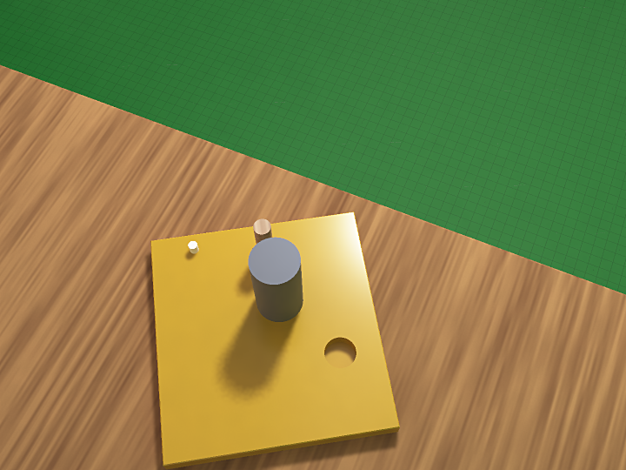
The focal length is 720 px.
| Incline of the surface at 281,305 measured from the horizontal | 90 degrees |
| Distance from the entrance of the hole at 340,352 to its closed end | 0.3 inches |
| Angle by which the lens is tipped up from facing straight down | 28 degrees |
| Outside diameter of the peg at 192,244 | 0.2 inches |
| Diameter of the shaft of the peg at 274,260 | 1.1 inches |
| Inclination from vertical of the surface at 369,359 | 90 degrees |
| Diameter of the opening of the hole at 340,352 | 0.7 inches |
